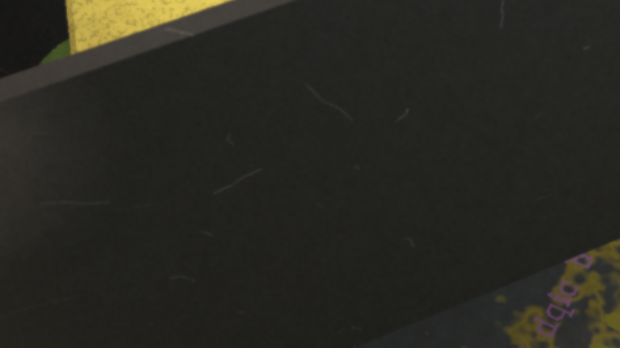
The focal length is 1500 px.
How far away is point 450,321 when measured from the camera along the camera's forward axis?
18.30 inches

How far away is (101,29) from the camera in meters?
0.41

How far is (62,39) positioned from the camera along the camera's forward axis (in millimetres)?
523

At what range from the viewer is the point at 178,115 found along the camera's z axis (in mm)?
328

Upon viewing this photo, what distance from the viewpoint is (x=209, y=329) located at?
0.41 metres

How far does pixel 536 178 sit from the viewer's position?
16.73 inches

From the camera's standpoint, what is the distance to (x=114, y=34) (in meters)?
0.41
